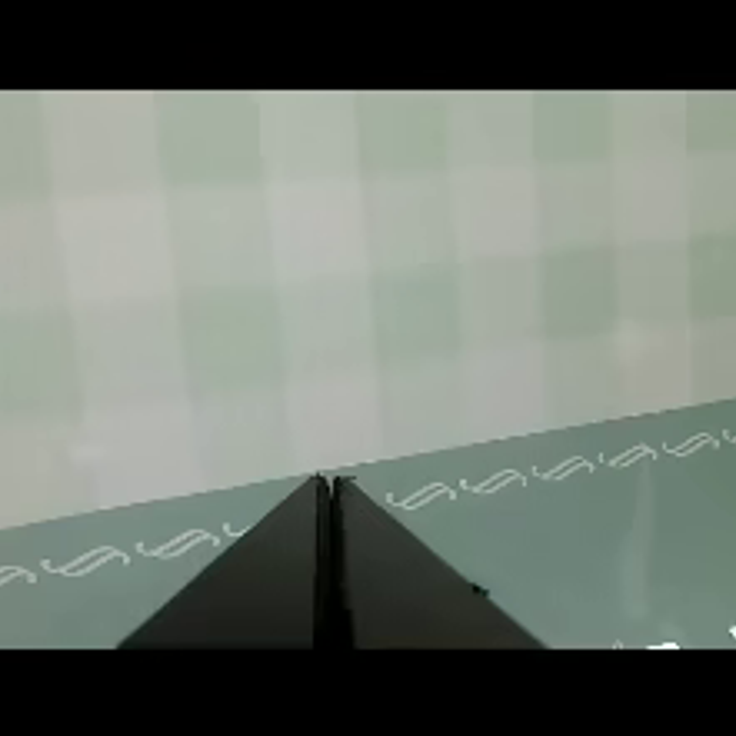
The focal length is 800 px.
Query: How far back from the lens is the point at column 248, row 154?
Result: About 30.6 centimetres
Query: How far back from the lens is the point at column 114, row 338?
Result: About 29.9 centimetres
Query: How far back from the lens is the point at column 637, row 138?
Result: About 36.1 centimetres
Query: How far back from the lens is the point at column 597, row 324?
Result: About 36.8 centimetres
Query: How far back from the lens is the point at column 98, row 278?
Result: About 29.4 centimetres
Query: How far back from the lens is the point at column 48, row 631?
Result: About 30.1 centimetres
